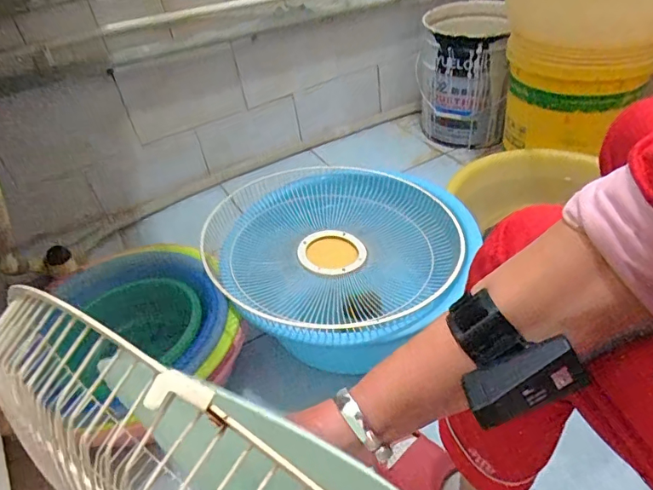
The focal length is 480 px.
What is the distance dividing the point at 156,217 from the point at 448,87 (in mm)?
845

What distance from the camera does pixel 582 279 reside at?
30.7 centimetres

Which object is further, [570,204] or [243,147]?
[243,147]

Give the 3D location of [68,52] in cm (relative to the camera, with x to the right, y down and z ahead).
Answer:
(-55.8, -41.7, 105.5)

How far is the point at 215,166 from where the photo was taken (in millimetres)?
1319

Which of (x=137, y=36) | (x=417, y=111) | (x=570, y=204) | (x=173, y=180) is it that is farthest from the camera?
(x=417, y=111)

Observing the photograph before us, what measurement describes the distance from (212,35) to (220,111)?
0.672 feet

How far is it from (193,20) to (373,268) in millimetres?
717

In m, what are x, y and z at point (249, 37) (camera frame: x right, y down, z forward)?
(-0.188, -0.508, 1.194)

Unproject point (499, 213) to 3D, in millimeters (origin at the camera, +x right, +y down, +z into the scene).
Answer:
(376, -69, 1051)

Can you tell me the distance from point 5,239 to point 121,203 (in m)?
0.332

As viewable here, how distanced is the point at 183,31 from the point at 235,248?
22.46 inches

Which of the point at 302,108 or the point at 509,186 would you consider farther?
the point at 302,108

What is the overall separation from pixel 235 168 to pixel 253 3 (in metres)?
0.417

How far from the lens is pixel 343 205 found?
962 millimetres

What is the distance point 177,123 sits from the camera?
1205 mm

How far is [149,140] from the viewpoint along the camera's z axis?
3.886 ft

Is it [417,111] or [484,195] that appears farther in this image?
[417,111]

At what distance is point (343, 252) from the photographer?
2.789 ft

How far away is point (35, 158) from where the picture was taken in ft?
3.437

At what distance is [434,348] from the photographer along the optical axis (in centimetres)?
34.0

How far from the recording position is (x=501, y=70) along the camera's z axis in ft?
4.009

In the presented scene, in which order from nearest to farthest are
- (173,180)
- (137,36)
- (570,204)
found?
(570,204) → (137,36) → (173,180)
